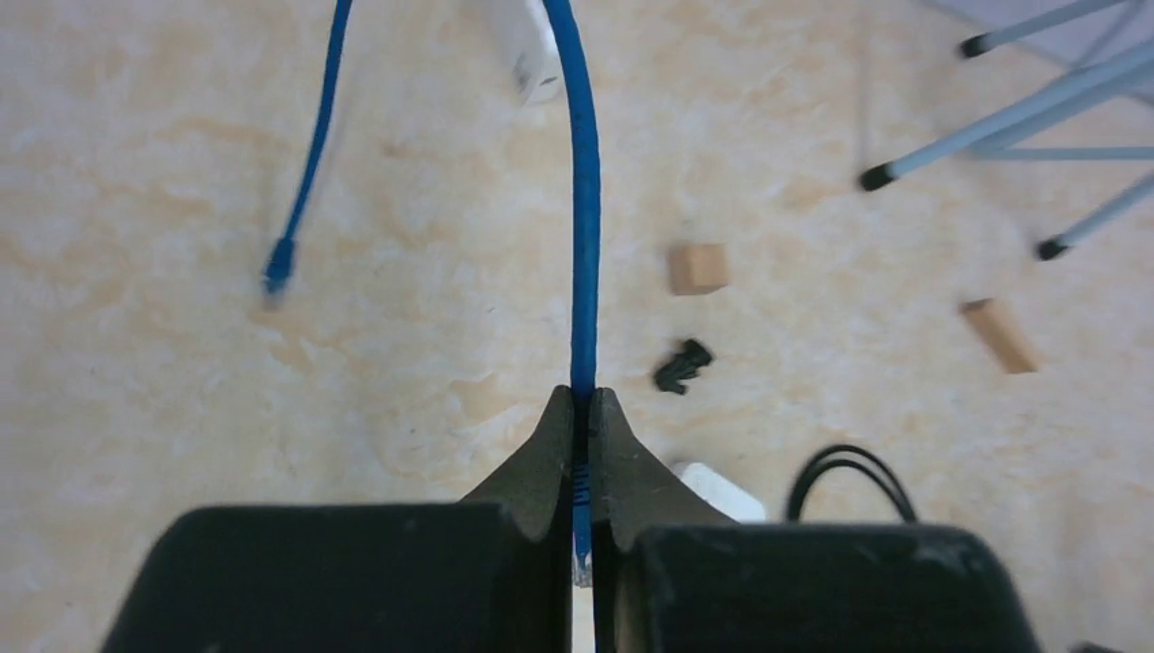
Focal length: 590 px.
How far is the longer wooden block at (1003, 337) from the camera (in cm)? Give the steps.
Physical size ≈ 8.0 cm
Opposite edges: (977, 300), (1029, 372)
Size in the image = sqrt((1029 - 977)^2 + (372 - 300)^2) = 89 px
Depth = focal length * physical size / size in the image = 590 * 8.0 / 89 = 53.0 cm
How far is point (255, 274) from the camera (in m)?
0.34
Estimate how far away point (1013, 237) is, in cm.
56.1
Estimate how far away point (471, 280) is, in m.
0.38
